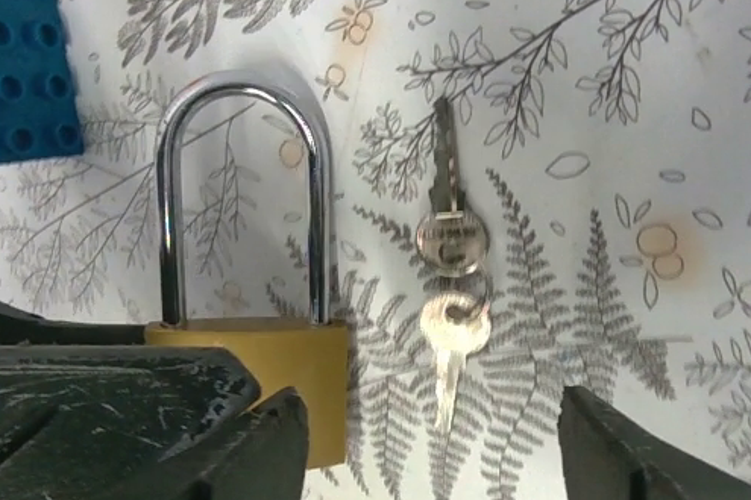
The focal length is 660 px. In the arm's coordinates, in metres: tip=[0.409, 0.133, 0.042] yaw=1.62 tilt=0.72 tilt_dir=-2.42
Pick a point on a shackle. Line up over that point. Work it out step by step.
Shackle: pixel (222, 85)
Going straight down, the gripper lands at: (498, 348)
Offset right in the image ≈ -0.089 m
Offset up in the image ≈ 0.069 m
Image right, in the arm's axes = (cos(yaw), sin(yaw)) = (cos(1.62), sin(1.62)) = (-0.049, 0.999)
Image up, in the arm's axes = (-sin(yaw), cos(yaw)) = (-0.999, -0.049)
Move = offset right × image right + offset up × image up = -0.089 × (-0.049, 0.999) + 0.069 × (-0.999, -0.049) = (-0.065, -0.092) m
Target = tip + move = (0.409, 0.133) + (-0.065, -0.092) = (0.344, 0.041) m
Length of the move = √((-0.065)² + (-0.092)²) = 0.113 m
Lined up before moving (within 0.02 m)? 0.113 ≥ 0.02, so no
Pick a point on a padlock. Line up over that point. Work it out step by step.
Padlock: pixel (293, 350)
Going straight down, the gripper lands at: (498, 348)
Offset right in the image ≈ -0.060 m
Offset up in the image ≈ -0.007 m
Image right, in the arm's axes = (cos(yaw), sin(yaw)) = (cos(1.62), sin(1.62)) = (-0.049, 0.999)
Image up, in the arm's axes = (-sin(yaw), cos(yaw)) = (-0.999, -0.049)
Move = offset right × image right + offset up × image up = -0.060 × (-0.049, 0.999) + (-0.007) × (-0.999, -0.049) = (0.010, -0.060) m
Target = tip + move = (0.409, 0.133) + (0.010, -0.060) = (0.419, 0.073) m
Length of the move = √(0.010² + (-0.060)²) = 0.061 m
Lined up before moving (within 0.02 m)? 0.061 ≥ 0.02, so no
